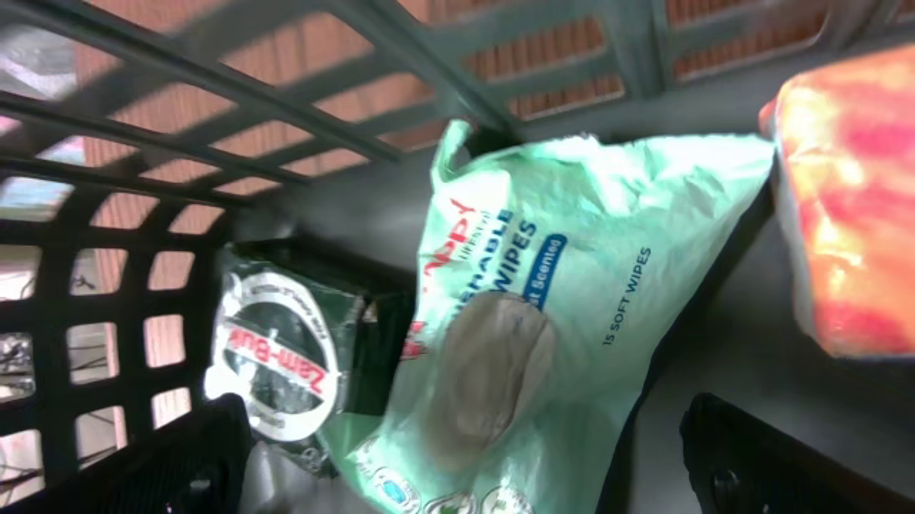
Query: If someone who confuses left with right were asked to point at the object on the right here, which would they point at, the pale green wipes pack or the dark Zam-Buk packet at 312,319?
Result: the dark Zam-Buk packet
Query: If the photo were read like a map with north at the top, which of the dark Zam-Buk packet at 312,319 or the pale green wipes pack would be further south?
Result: the dark Zam-Buk packet
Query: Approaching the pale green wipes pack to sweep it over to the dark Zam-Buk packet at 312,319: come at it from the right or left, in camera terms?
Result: right
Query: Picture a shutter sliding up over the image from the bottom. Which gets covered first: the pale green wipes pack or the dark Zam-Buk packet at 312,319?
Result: the dark Zam-Buk packet
